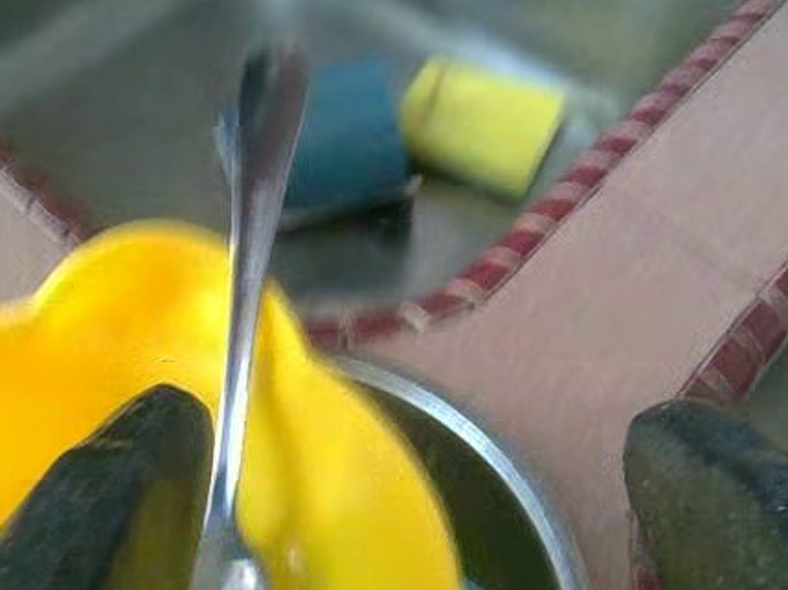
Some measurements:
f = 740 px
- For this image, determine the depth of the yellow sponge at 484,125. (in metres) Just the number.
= 0.460
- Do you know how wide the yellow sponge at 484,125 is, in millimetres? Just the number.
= 98
